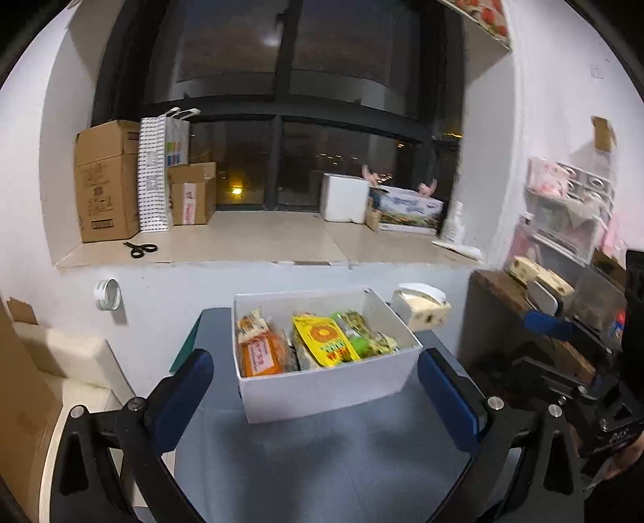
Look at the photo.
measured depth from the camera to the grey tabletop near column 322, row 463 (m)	0.29
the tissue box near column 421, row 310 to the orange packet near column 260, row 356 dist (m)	0.39
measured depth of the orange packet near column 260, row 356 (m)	0.36
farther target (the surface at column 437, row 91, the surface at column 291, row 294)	surface at column 437, row 91
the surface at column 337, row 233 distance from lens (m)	0.83
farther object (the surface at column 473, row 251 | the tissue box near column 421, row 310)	surface at column 473, row 251
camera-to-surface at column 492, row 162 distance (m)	0.66
